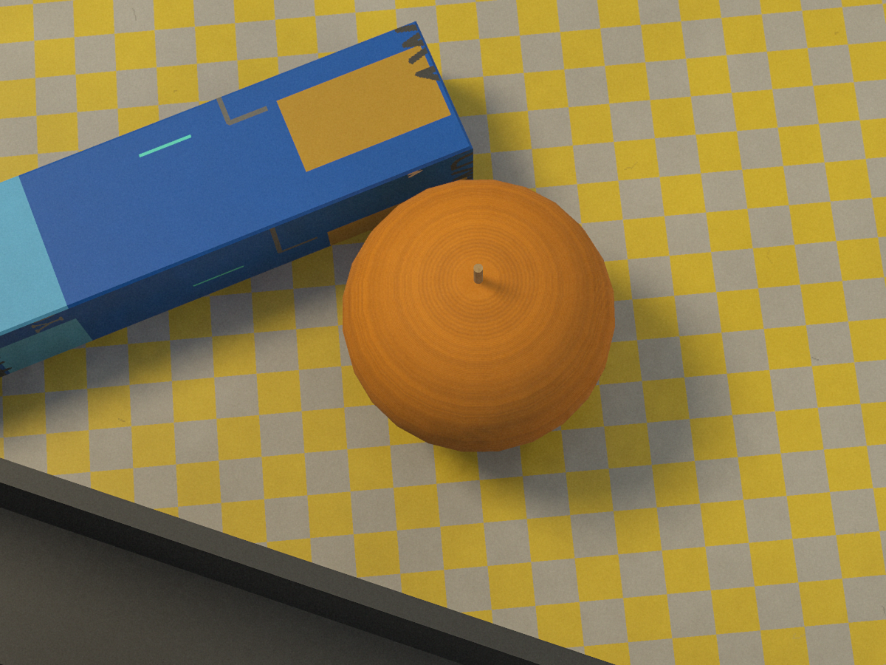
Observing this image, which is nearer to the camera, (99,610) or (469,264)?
(469,264)

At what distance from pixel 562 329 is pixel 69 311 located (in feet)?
0.475

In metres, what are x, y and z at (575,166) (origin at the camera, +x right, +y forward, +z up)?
(0.041, 0.587, 0.052)

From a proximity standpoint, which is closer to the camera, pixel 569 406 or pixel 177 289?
pixel 569 406

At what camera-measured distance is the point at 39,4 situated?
1.985ft

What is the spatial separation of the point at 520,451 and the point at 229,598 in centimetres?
9.6

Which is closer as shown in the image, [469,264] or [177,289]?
[469,264]

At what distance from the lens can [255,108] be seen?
1.819 ft

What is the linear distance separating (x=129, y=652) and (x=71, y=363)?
91mm

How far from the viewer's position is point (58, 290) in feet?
1.774

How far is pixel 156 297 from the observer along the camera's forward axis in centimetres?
56.1

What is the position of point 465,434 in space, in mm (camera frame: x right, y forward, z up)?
(6, 517, -28)

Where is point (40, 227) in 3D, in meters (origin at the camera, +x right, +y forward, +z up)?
(-0.117, 0.546, 0.030)

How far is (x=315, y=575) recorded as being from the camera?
0.479 m

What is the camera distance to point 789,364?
0.569 meters

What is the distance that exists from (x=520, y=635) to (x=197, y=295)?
0.535ft

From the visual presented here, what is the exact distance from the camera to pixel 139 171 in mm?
550

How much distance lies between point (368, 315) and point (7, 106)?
0.521ft

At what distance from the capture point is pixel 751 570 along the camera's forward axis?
552 millimetres

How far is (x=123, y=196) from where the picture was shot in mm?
548

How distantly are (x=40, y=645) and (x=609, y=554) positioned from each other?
16.9cm
